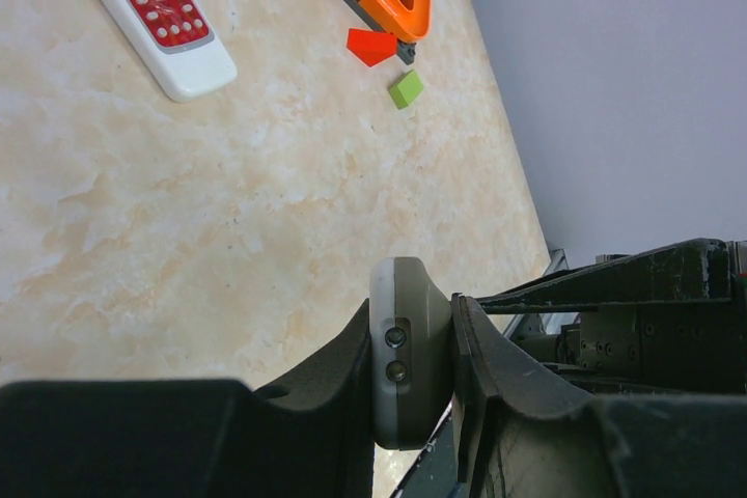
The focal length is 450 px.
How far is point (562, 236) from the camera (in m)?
0.85
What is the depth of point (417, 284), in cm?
11.3
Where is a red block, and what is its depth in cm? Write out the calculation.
Position in the image: (374, 46)
Opposite edges: (348, 45), (395, 52)
Apparent span = √((395 − 348)² + (52 − 45)²) = 48 px
True span ≈ 4.7 cm
Depth = focal length × true span / apparent span = 450 × 4.7 / 48 = 44.1 cm
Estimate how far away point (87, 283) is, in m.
0.23
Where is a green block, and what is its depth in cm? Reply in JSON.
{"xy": [407, 88], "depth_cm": 49.4}
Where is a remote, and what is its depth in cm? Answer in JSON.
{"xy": [166, 28], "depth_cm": 27.3}
